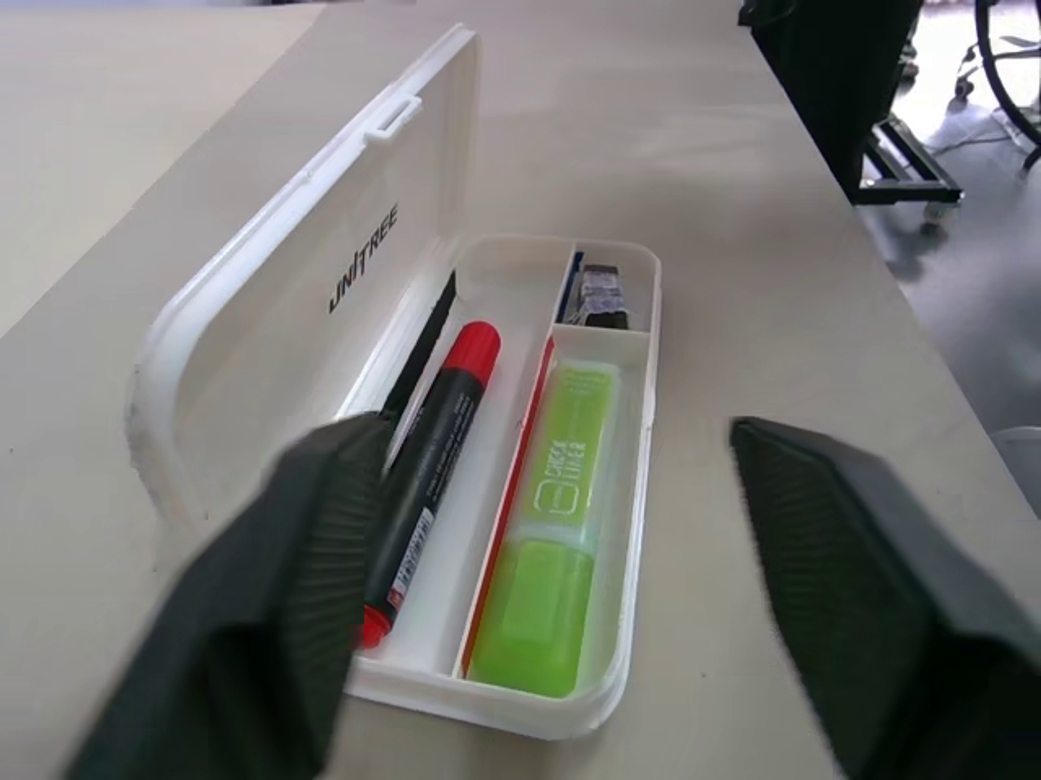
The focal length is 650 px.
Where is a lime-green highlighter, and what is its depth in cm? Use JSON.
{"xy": [532, 618], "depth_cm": 14.3}
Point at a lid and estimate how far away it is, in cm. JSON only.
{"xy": [319, 296], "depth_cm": 15.7}
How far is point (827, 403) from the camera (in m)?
0.213
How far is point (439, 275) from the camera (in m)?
0.241
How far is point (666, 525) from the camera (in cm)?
18.2
